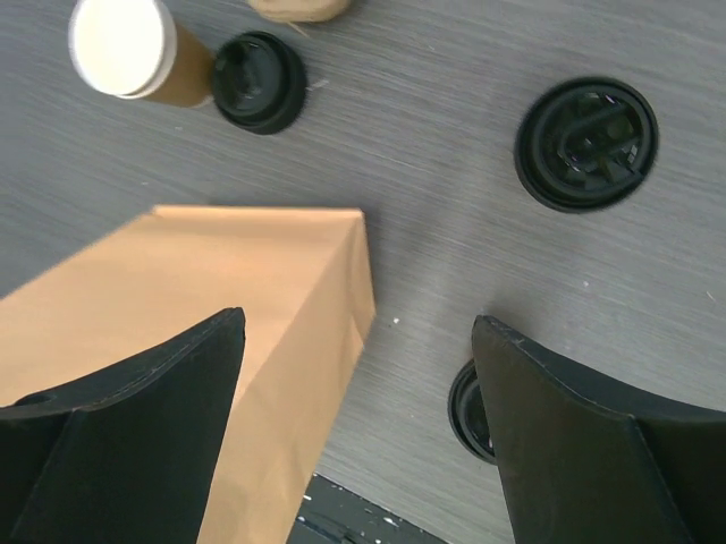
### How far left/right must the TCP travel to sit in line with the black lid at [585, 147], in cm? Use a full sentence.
The lateral shift required before the jaws line up with the black lid at [585, 147] is 14.4 cm to the right.

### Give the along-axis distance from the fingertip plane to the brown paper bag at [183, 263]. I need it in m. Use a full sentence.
For the fingertips to be even with the brown paper bag at [183, 263], the arm must advance 0.130 m.

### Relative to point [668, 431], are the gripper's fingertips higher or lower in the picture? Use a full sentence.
In the picture, the gripper's fingertips appear higher than point [668, 431].

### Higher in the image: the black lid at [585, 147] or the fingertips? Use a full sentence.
In the image, the black lid at [585, 147] appears higher than the fingertips.

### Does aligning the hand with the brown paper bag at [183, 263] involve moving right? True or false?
False.

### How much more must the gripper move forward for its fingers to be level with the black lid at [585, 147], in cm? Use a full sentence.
In the gripper's forward direction, the gap from the tips to the black lid at [585, 147] measures 16.1 cm.

